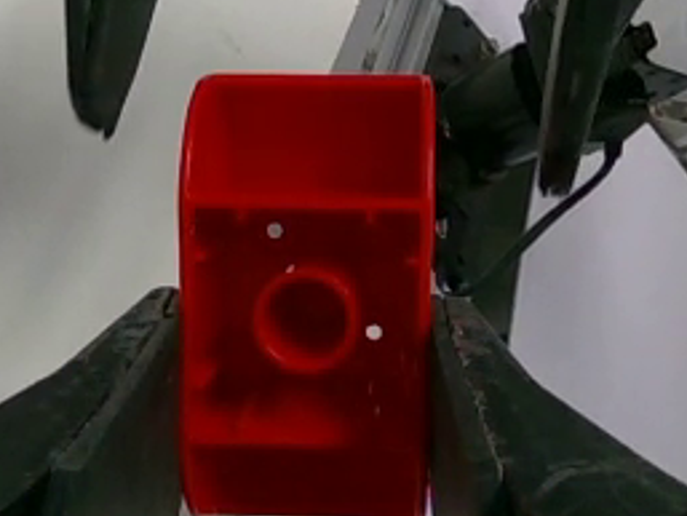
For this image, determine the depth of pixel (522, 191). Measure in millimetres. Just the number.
665

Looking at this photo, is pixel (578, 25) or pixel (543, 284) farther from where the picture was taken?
pixel (543, 284)

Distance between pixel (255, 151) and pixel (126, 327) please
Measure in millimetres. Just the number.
29

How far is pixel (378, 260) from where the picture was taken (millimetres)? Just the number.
132

